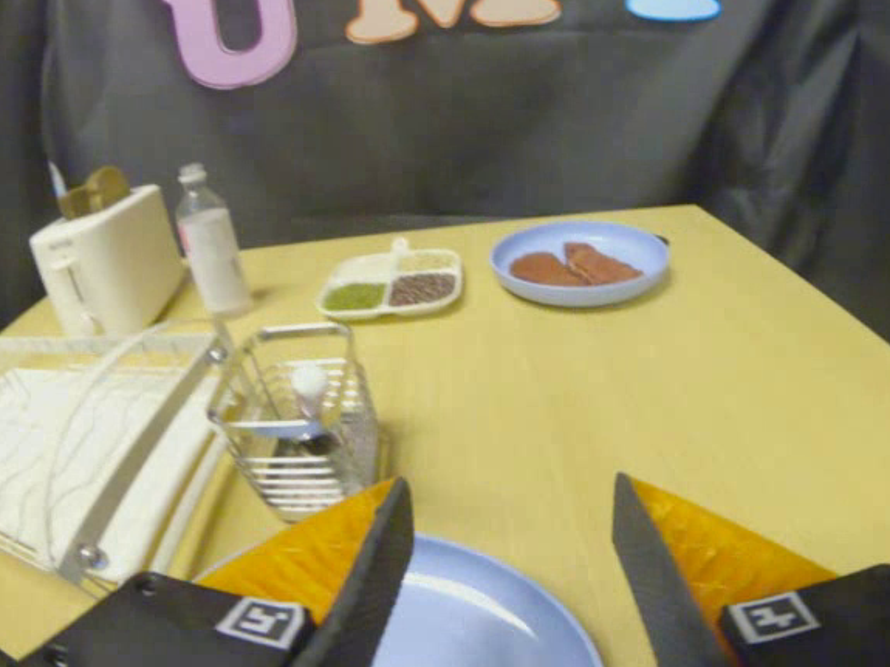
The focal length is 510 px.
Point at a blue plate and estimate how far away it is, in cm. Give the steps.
Pixel: (619, 242)
Endpoints: (492, 264), (667, 264)
Size in the image = 667 - 492 = 175 px
Real size ~ 19.2 cm
Depth = focal length * real size / size in the image = 510 * 19.2 / 175 = 56.0 cm
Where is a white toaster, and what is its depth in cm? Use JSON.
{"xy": [104, 253], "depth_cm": 43.3}
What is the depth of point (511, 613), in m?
0.202
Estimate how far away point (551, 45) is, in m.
0.722
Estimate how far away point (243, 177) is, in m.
0.782
